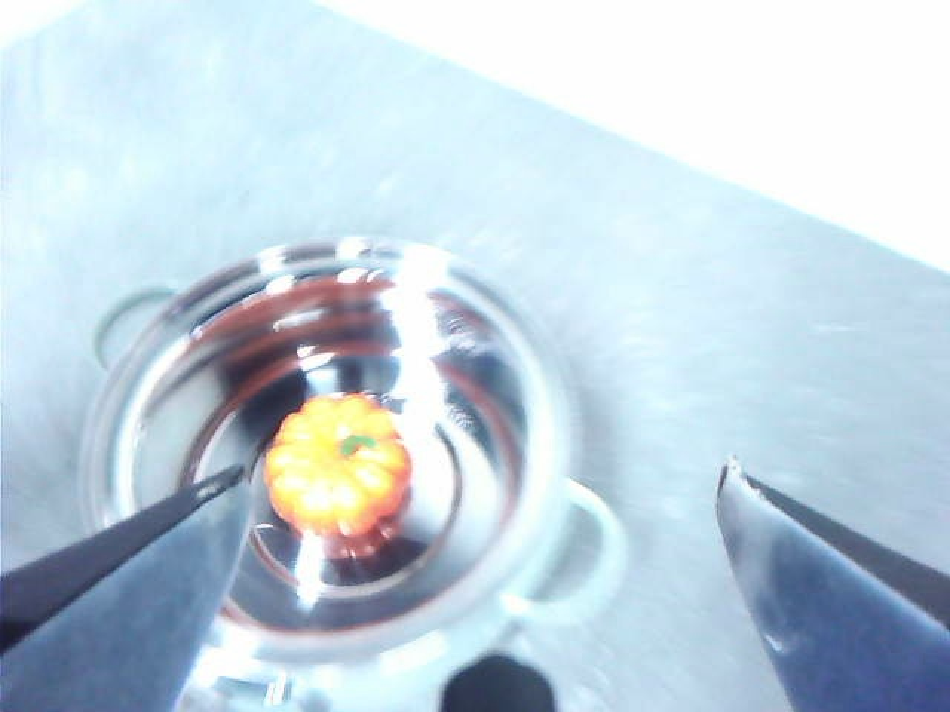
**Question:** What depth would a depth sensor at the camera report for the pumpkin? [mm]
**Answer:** 353

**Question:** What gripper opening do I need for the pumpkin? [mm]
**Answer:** 82

